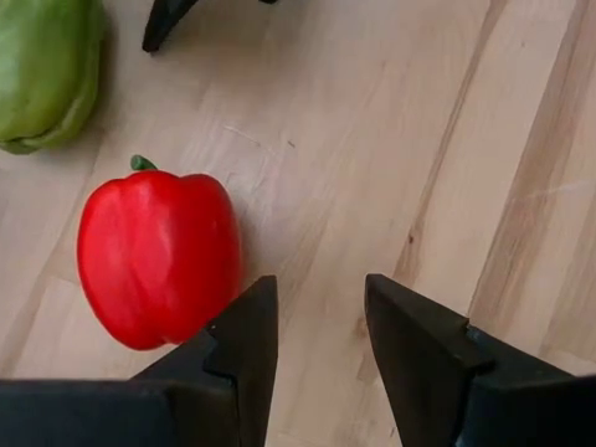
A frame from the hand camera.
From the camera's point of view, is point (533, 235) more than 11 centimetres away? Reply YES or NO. YES
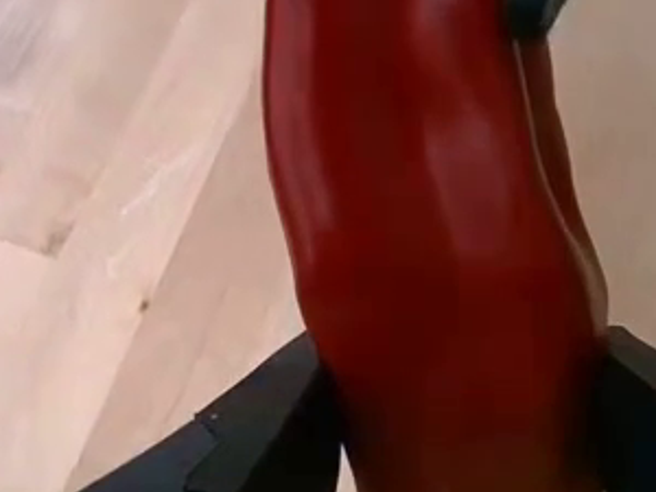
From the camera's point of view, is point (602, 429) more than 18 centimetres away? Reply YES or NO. NO
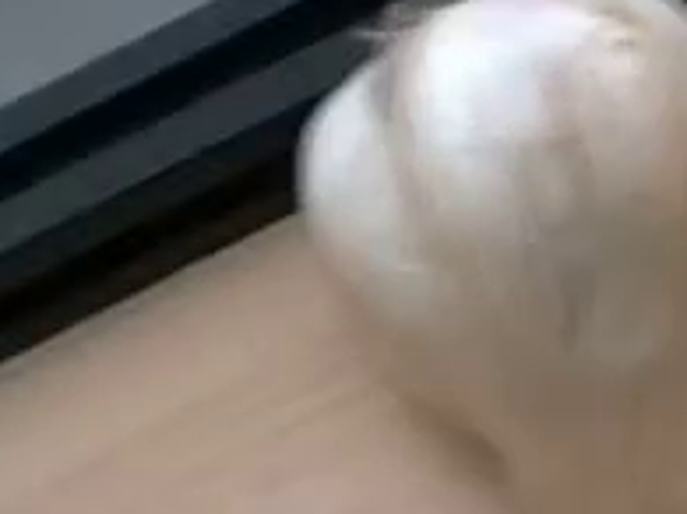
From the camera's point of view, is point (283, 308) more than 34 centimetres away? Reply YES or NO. NO
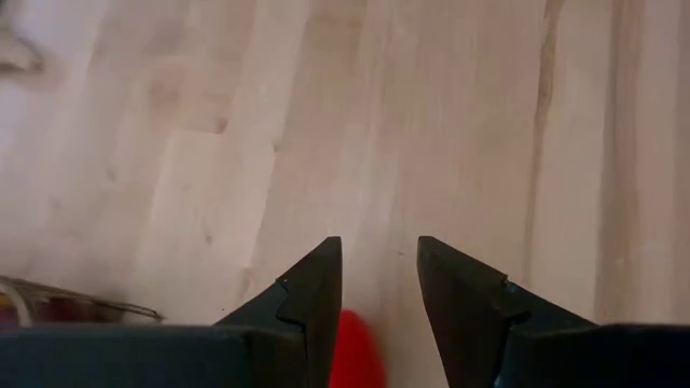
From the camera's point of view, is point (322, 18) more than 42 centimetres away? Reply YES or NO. NO
